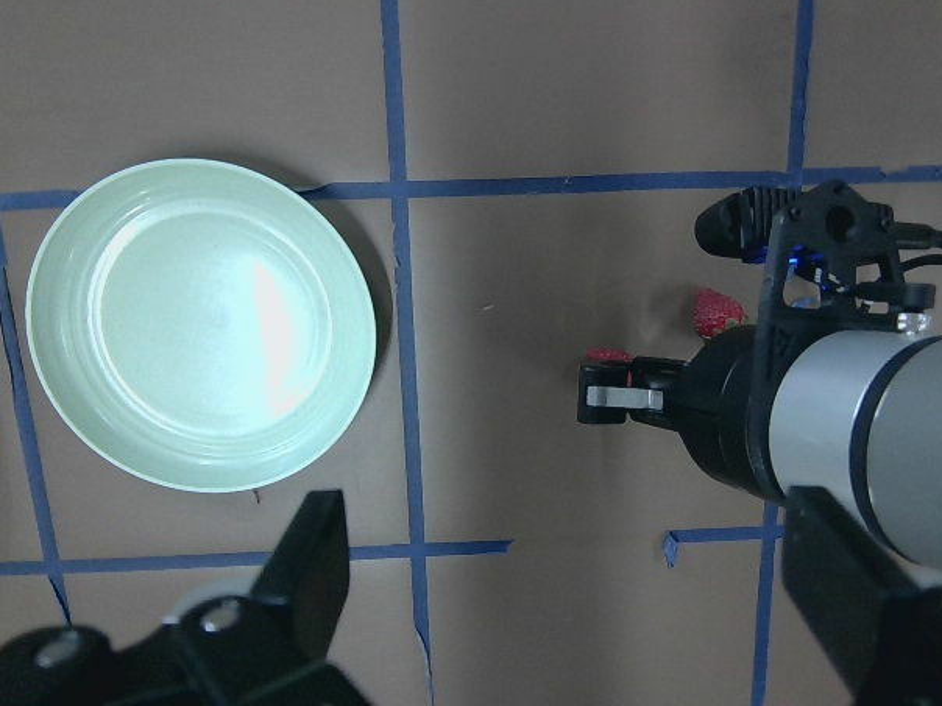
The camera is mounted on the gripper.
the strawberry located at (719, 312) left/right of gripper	Right.
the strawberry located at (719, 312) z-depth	0.430 m.
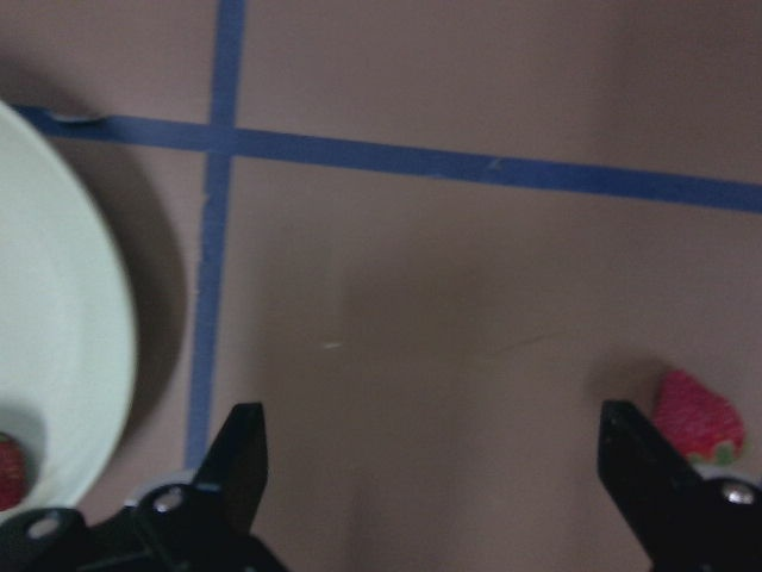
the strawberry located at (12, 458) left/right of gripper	Left.
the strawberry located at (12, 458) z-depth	0.216 m.
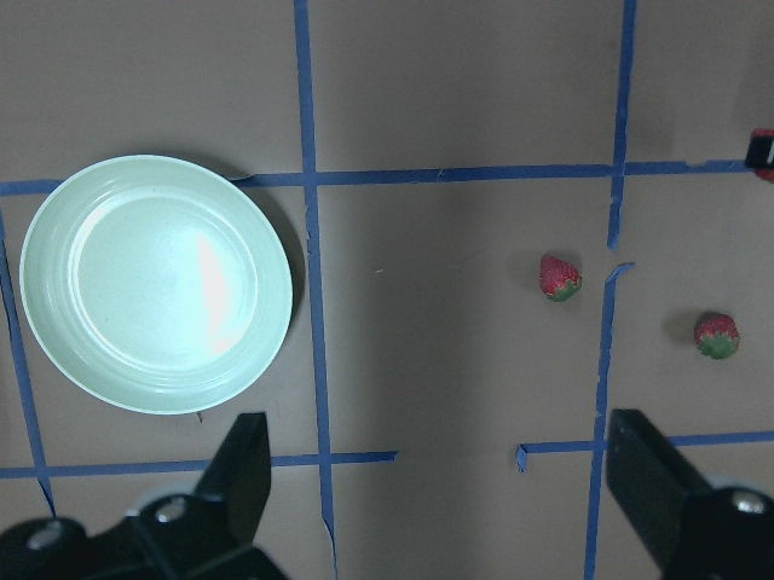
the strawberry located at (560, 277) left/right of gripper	Right.
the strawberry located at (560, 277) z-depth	0.426 m.
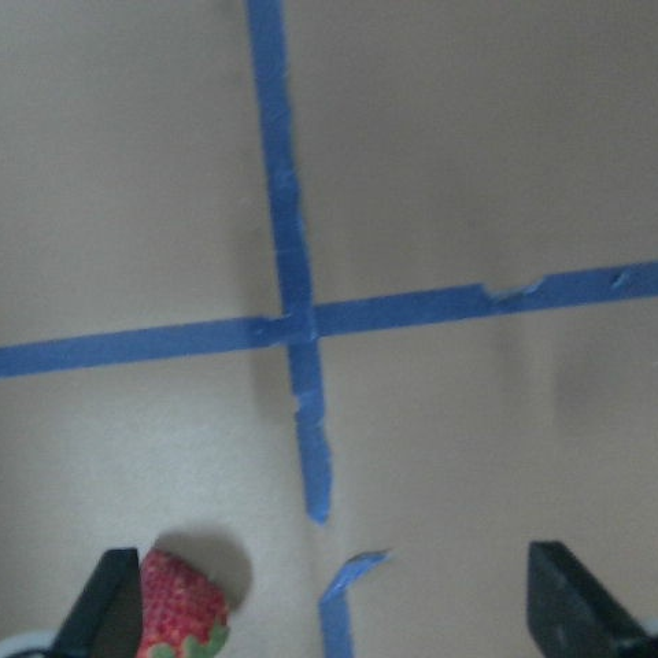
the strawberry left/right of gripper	Left.
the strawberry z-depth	0.184 m.
